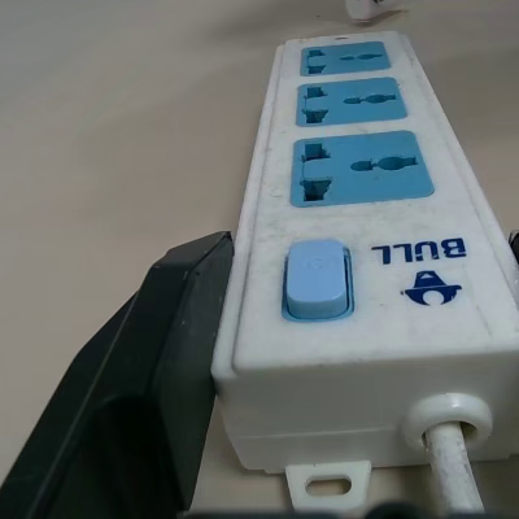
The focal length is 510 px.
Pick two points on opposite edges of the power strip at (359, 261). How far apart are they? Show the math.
Physical span: about 5.6 cm
Endpoints: (225, 306), (494, 217)
Span in pixels = sqrt((494 - 225)^2 + (306 - 217)^2) = 283 px
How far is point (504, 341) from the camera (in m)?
0.078
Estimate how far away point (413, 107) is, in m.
0.157
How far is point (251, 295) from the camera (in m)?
0.092
